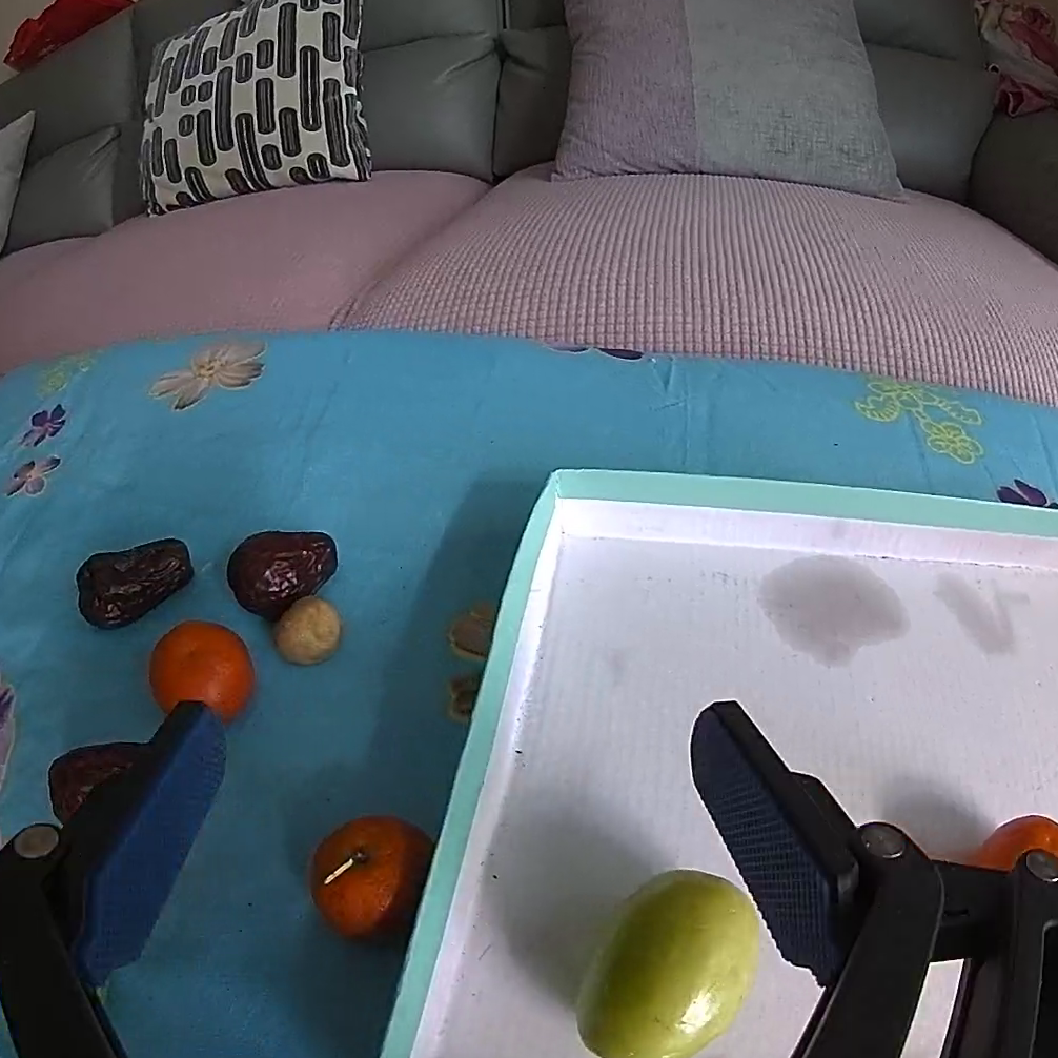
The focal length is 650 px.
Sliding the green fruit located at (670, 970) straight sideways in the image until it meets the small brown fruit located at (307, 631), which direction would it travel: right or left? left
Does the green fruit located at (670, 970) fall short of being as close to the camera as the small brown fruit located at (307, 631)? no
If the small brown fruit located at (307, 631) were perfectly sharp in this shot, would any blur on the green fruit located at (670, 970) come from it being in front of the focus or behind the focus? in front of the focus
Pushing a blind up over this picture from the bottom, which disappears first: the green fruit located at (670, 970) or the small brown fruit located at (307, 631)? the green fruit
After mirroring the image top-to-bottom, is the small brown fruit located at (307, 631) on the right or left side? left
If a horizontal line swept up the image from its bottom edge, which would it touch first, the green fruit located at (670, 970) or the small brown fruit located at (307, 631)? the green fruit
